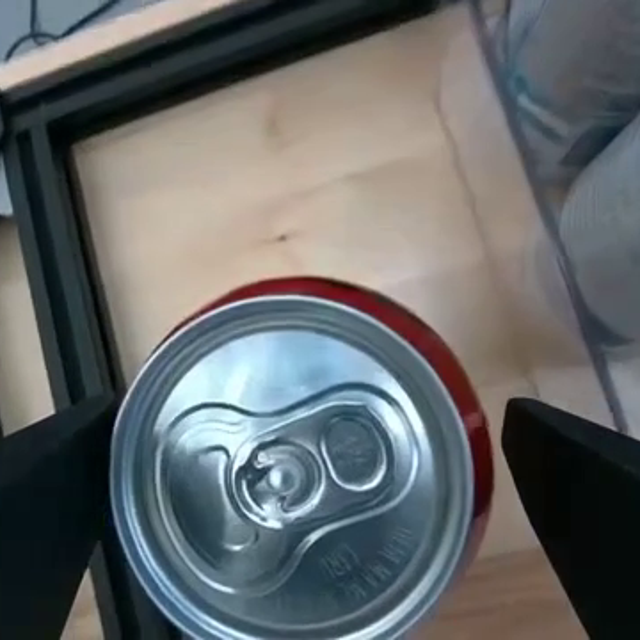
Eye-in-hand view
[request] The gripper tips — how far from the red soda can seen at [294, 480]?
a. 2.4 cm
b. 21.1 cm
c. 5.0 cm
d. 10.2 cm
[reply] a. 2.4 cm
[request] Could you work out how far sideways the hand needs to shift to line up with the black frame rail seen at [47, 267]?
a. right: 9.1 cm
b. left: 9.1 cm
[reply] b. left: 9.1 cm
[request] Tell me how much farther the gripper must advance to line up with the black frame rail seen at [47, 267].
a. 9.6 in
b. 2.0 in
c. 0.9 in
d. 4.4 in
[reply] d. 4.4 in
